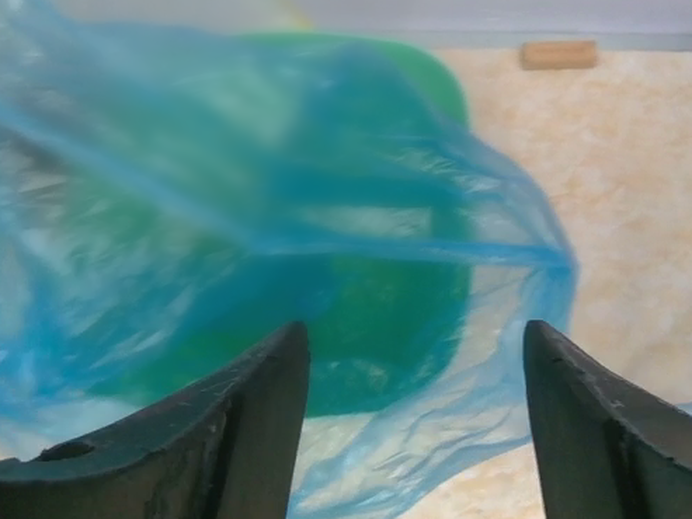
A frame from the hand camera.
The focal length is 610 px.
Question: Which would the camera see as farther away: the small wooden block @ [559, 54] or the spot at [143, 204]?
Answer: The small wooden block @ [559, 54]

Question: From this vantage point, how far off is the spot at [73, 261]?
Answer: About 238 mm

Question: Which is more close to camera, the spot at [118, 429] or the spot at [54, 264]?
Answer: The spot at [118, 429]

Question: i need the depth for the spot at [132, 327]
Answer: About 246 mm

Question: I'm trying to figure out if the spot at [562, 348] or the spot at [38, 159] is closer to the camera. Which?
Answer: The spot at [562, 348]

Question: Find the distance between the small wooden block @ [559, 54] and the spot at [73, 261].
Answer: About 529 mm

